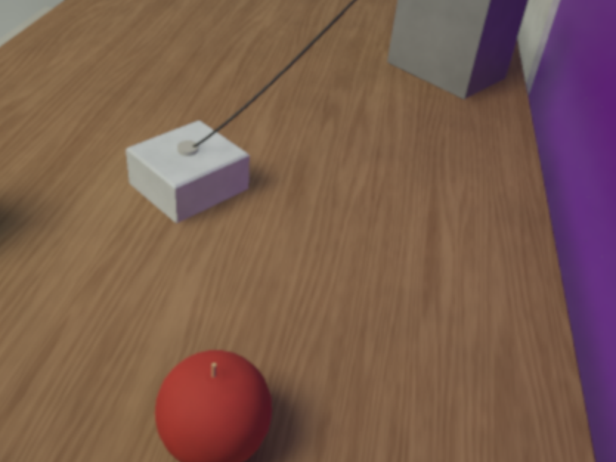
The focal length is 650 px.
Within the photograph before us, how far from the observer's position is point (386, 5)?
1033 millimetres

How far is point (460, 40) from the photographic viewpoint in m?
0.771

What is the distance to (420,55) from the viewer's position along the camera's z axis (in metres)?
0.823

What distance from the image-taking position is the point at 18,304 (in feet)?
1.625

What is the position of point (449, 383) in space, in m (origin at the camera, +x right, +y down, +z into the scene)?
(0.103, 0.109, 0.474)

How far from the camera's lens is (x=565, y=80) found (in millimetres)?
850

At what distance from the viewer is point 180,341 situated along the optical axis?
48.2 centimetres

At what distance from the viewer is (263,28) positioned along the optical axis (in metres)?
0.922

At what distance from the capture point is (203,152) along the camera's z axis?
595 millimetres

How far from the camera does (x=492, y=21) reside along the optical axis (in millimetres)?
751
